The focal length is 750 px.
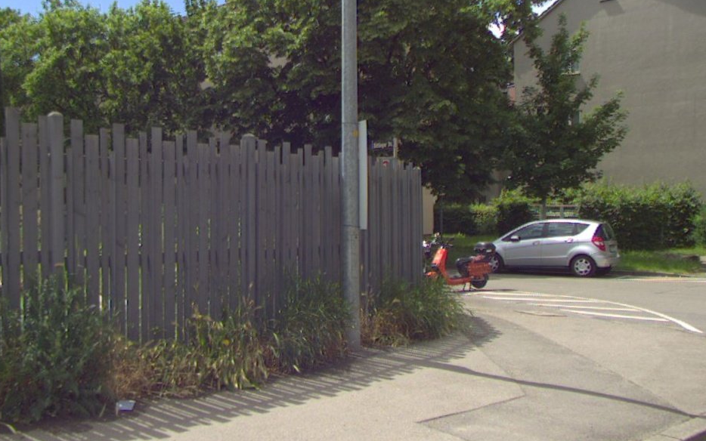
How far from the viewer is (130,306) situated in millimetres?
5397

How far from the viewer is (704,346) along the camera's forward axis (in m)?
8.72

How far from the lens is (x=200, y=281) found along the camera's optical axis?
5.93m

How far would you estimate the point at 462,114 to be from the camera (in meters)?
28.2

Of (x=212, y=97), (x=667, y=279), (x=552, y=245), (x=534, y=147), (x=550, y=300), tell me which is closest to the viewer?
(x=550, y=300)

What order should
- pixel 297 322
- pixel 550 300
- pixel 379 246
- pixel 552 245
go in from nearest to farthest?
pixel 297 322 → pixel 379 246 → pixel 550 300 → pixel 552 245

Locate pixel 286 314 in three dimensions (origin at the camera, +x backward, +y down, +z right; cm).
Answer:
(-651, 78, -59)

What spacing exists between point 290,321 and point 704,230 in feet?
90.7

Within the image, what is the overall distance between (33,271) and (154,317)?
1.10 meters

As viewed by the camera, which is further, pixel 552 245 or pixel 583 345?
pixel 552 245

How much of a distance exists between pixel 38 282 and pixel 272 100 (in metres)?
26.6

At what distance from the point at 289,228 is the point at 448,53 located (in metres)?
21.8

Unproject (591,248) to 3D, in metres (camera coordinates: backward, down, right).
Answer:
(-22.08, 0.72, 6.33)

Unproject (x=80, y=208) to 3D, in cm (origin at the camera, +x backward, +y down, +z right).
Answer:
(-496, -7, -188)

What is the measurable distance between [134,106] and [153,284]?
27.2 meters

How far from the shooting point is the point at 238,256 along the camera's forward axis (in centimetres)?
628

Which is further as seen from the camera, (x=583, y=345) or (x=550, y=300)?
(x=550, y=300)

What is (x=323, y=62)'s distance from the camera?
29.7 metres

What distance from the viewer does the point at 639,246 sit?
2936 centimetres

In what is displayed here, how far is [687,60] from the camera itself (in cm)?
3359

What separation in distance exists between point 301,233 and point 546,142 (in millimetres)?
21014

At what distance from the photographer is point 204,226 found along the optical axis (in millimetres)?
5974
